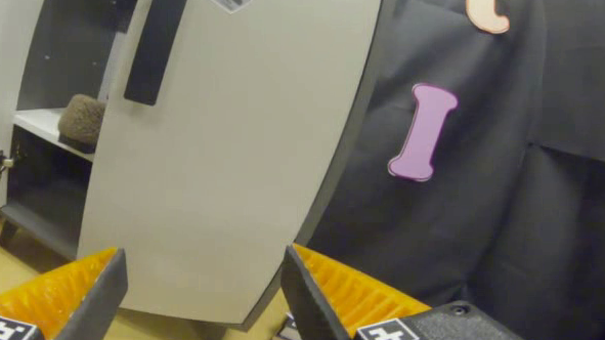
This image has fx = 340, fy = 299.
Less than 8 cm between the lens and the surface at (65, 274)? Return a boolean.
false

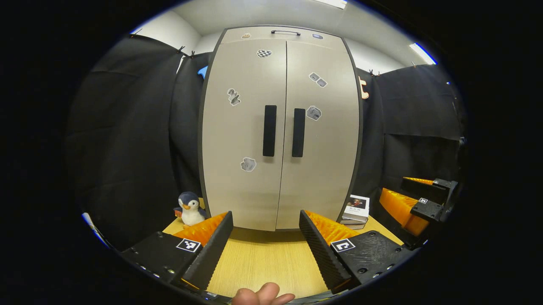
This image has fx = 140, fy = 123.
Less than 19 cm between the lens and the surface at (323, 209)? Return a boolean.
false

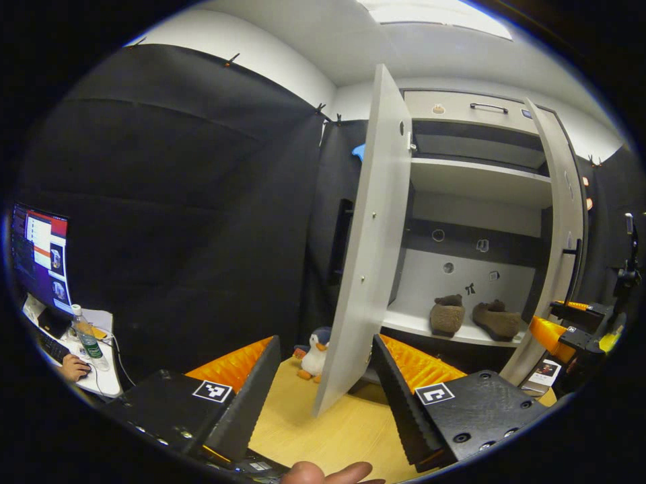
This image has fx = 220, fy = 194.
Less than 60 cm between the lens and the surface at (370, 197)? Return a boolean.
true

